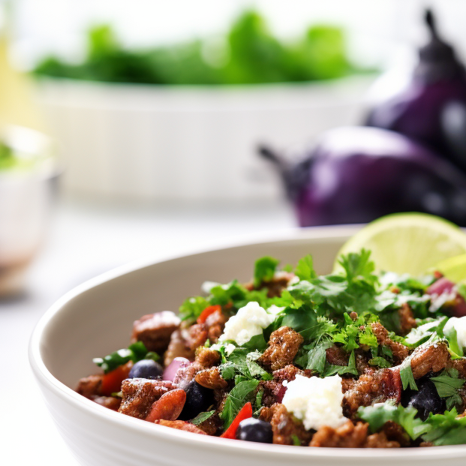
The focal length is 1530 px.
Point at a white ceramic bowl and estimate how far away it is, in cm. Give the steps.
Location: (184, 121)
Edge pixels: (57, 142), (359, 118)
Apparent size = sqrt((359 - 57)^2 + (142 - 118)^2) = 303 px
True size: about 18.1 cm
Distance from the camera = focal length * true size / apparent size = 1530 * 18.1 / 303 = 91.4 cm
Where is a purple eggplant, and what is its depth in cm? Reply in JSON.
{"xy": [379, 182], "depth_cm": 72.0}
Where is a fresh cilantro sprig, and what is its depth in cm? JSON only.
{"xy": [420, 426], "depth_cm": 49.7}
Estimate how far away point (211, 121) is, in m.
0.896
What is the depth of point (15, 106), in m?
0.892
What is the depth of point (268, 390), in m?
0.521
